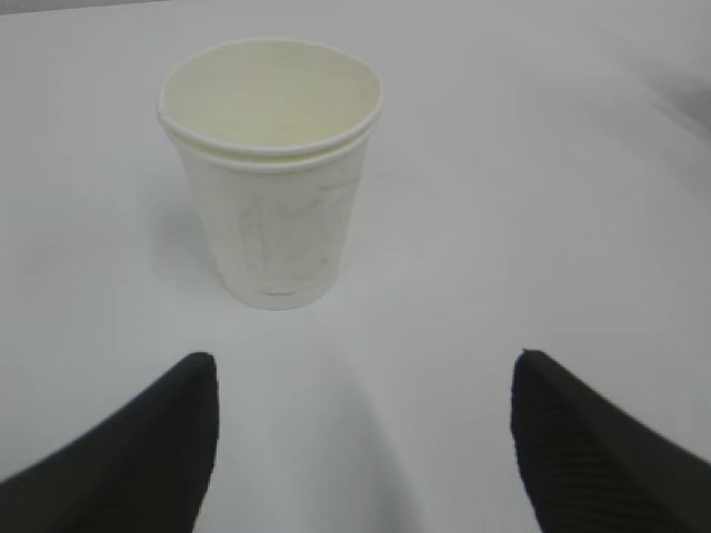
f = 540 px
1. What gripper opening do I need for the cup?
About 6.2 cm
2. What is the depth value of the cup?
About 21.7 cm
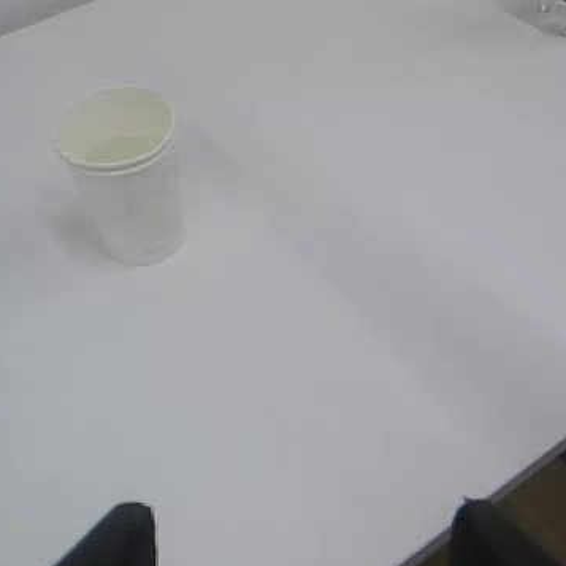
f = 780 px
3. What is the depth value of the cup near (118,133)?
About 47.0 cm
